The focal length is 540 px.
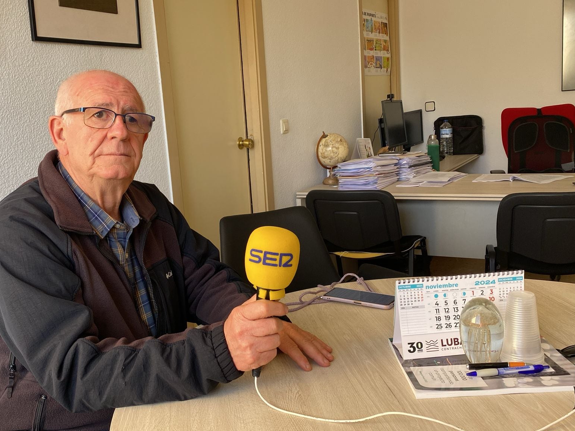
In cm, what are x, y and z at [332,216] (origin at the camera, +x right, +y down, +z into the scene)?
(25, 1, 305)

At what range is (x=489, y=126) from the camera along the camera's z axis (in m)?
5.72

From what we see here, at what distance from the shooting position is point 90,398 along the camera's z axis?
3.14 ft

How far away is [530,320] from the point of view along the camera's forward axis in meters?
1.06

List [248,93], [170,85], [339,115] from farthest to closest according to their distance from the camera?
[339,115], [248,93], [170,85]

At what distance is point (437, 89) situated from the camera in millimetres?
5900

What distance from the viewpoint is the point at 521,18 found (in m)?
5.42

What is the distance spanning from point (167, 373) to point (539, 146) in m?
4.50

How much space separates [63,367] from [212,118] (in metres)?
2.18

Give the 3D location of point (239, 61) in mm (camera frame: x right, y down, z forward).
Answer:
(-295, -931, 3229)

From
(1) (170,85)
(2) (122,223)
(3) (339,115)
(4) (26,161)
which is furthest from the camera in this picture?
(3) (339,115)

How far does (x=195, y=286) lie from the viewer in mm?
1519

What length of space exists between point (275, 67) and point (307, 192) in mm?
841

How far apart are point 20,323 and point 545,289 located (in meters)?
1.36

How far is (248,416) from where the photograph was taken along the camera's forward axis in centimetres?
95

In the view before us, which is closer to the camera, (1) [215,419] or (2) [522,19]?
(1) [215,419]

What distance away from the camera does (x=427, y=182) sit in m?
3.53

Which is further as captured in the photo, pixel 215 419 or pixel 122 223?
pixel 122 223

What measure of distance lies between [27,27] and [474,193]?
2.40 metres

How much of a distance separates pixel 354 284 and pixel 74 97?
3.19ft

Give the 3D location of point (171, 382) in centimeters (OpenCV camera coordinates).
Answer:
(-21, 30, 96)

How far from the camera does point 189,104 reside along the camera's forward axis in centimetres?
278

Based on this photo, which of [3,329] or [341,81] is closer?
[3,329]
